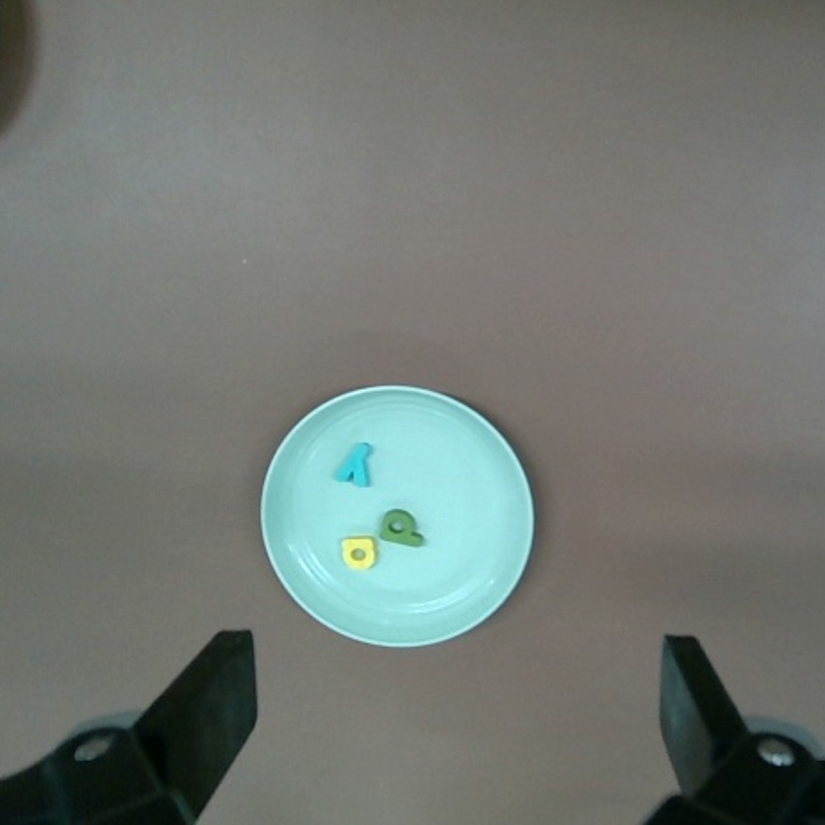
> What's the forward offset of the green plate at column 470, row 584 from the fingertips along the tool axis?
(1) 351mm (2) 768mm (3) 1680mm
(1) 351mm
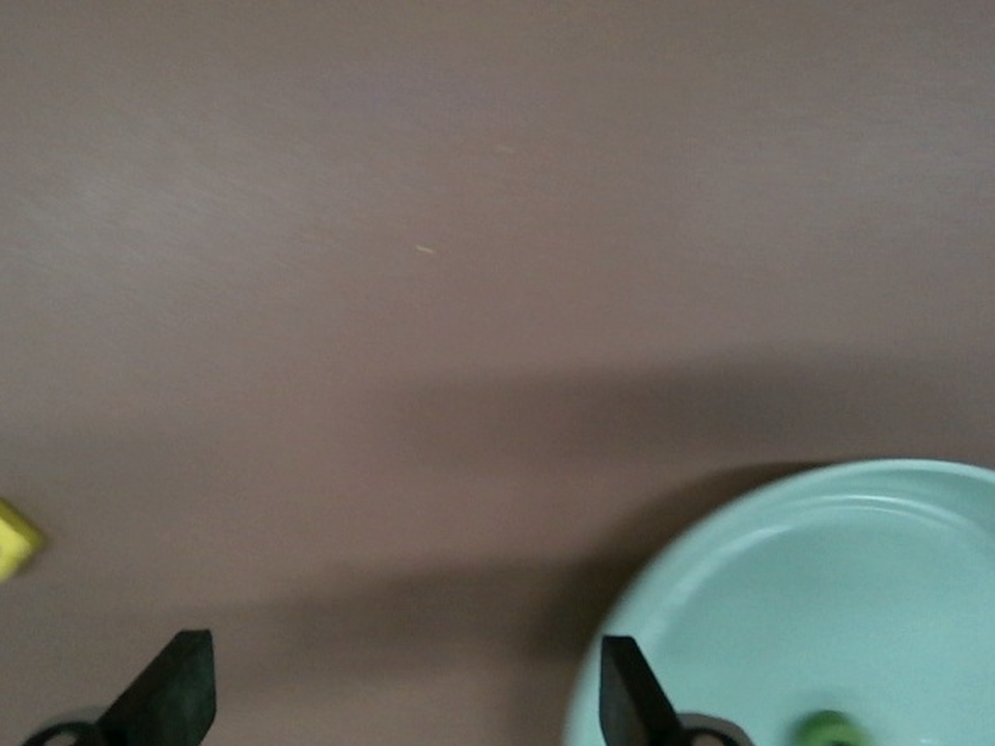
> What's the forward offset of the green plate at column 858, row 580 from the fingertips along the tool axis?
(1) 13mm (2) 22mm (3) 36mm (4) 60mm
(4) 60mm
